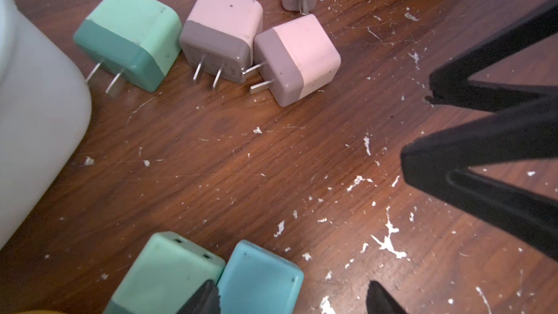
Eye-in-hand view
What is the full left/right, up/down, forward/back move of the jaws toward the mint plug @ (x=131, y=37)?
9 cm left, 9 cm up and 8 cm forward
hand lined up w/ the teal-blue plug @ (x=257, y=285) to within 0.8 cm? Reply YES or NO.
NO
